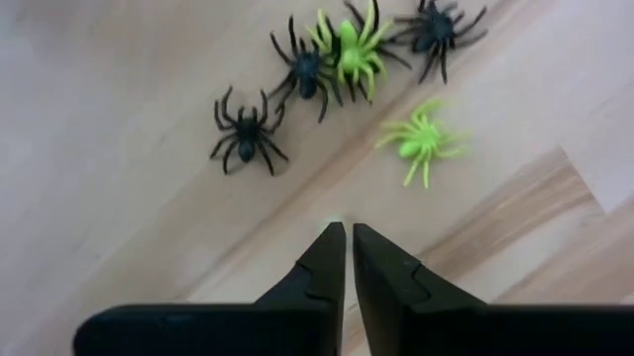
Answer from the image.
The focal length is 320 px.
distance from the spot at column 513, row 41 to the spot at column 372, row 292 in cm? Leave out the unit.

10.4

At what distance from the camera does the spot at column 45, row 23 appear in cm? Leave out the unit.

10.5

Checking: how far is the spot at column 176, row 83 from my camera right now in cm? Leave out the unit.

11.2

Verify: the spot at column 375, row 321 has smaller depth from the camera than the spot at column 513, row 41. Answer yes or no.

yes

Can you tell if the spot at column 372, row 292 is closer to the camera than the spot at column 306, row 204? Answer yes or no.

yes

